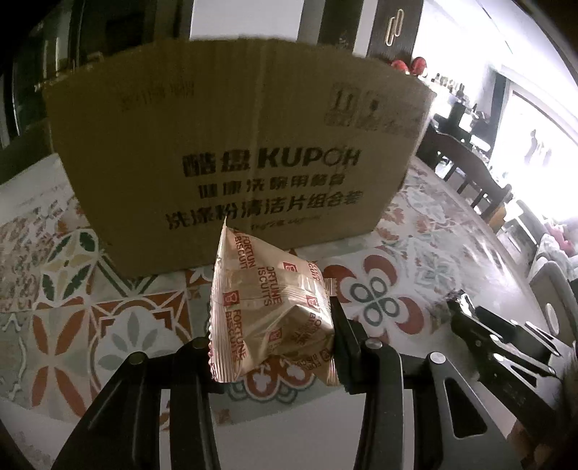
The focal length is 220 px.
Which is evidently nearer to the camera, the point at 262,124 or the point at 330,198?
the point at 262,124

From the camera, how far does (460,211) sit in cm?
29.3

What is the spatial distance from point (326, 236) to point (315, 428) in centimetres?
14.6

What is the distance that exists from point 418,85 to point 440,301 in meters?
0.18

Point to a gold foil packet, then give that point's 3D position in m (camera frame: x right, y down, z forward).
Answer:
(269, 318), at (-0.006, 0.027, 0.080)

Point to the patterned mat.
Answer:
(65,325)

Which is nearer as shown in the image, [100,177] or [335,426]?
[100,177]

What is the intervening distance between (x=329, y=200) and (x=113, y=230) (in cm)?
14.2

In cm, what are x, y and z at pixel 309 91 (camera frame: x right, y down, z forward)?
(1.1, -7.1, 8.4)

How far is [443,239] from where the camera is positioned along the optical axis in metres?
0.23

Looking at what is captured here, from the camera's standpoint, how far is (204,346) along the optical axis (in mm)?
74

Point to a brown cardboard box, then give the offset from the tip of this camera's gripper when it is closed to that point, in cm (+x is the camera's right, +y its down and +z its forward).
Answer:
(238,152), offset (-2.3, -8.0, -3.1)

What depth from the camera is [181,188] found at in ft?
0.34

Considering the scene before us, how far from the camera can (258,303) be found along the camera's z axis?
0.08 meters

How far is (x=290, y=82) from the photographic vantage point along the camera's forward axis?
0.08 metres

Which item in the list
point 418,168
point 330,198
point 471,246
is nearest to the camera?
point 330,198

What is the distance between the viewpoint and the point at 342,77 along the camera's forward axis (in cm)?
8.2

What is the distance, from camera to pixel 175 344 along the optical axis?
12.1cm

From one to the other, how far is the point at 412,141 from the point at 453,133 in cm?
382.2

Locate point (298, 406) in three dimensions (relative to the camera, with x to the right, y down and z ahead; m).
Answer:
(0.007, 0.095, 0.107)
